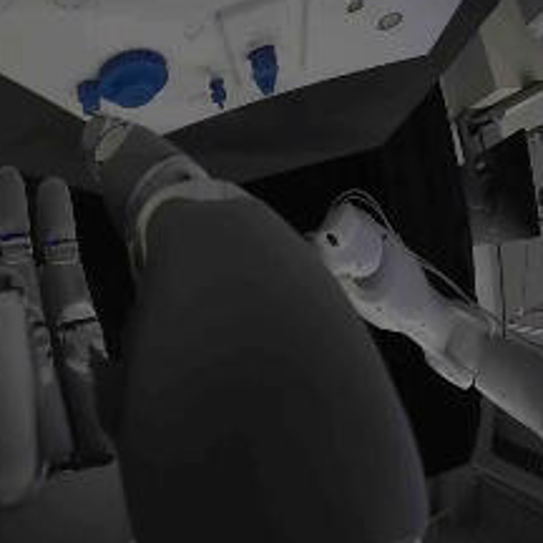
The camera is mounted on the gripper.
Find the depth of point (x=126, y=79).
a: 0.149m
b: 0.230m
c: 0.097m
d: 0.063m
b
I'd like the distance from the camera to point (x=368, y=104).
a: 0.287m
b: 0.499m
b
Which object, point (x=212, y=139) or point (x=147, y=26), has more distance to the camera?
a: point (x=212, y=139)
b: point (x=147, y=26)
a
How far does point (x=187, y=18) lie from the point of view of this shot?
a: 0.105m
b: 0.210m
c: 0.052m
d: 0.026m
b
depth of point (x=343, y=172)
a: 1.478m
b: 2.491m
a
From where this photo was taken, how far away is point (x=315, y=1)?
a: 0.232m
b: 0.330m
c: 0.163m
a
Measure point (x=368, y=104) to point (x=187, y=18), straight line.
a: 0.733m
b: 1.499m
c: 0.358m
c
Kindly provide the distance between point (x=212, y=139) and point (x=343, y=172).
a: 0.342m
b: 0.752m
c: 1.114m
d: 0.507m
c
